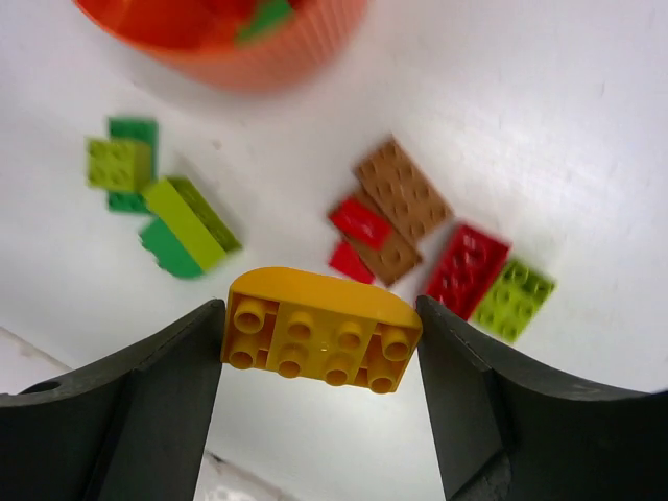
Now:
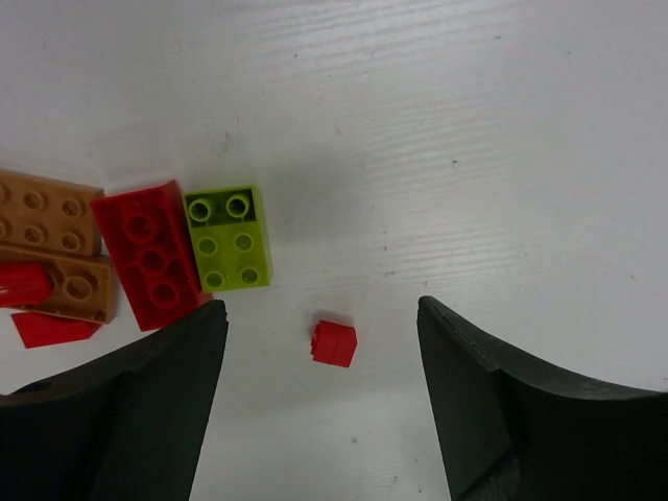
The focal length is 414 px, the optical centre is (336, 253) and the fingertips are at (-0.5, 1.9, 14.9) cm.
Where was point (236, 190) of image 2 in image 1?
[544, 281]
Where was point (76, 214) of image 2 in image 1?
[432, 217]
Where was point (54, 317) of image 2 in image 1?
[360, 259]
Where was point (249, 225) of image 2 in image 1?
[535, 304]
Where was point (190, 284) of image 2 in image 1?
[468, 307]
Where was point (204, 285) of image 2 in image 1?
[477, 316]
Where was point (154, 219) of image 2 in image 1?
[487, 259]
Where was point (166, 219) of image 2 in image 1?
[493, 264]
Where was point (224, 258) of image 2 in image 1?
[505, 310]
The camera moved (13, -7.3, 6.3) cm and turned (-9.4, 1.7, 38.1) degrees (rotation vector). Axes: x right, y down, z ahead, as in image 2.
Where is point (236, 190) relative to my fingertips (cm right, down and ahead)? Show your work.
In image 1: (544, 281)
Lens distortion: small
With the camera's turn undone = (544, 281) rotated by (9.4, -1.7, -38.1) degrees = (486, 85)
Parallax in x = 486 - 236 = 250 px
Pixels from centre = 486 - 336 = 150 px
Depth = (focal length × move right - pixels from centre × move ahead) / parallax = (414 × 13 - 150 × 6.3) / 250 = (5382 - 945) / 250 = 4437 / 250 = 17.7 cm
Right of the camera = (x - centre x) × depth / focal length = (236 - 336) × 17.7 / 414 = -4.3 cm
Down from the camera = (y - centre y) × depth / focal length = (190 - 253) × 17.7 / 414 = -2.7 cm
From the fingertips = (right, down, depth) - fingertips = (-4.3, -2.7, 17.7) - (-0.5, 1.9, 14.9) = (-3.8, -4.6, 2.8) cm
Would the fingertips close on that exact spot? no
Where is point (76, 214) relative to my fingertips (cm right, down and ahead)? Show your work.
In image 1: (432, 217)
Lens distortion: small
With the camera's turn undone = (432, 217) rotated by (9.4, -1.7, -38.1) degrees = (357, 102)
Parallax in x = 357 - 76 = 281 px
Pixels from centre = 357 - 336 = 21 px
Depth = (focal length × move right - pixels from centre × move ahead) / parallax = (414 × 13 - 21 × 6.3) / 281 = (5382 - 132.3) / 281 = 5249.7 / 281 = 18.7 cm
Right of the camera ≈ -11.9 cm
Down from the camera ≈ -1.8 cm
From the fingertips = (right, down, depth) - fingertips = (-11.9, -1.8, 18.7) - (-0.5, 1.9, 14.9) = (-11.4, -3.7, 3.8) cm
Would the fingertips close on that exact spot? no
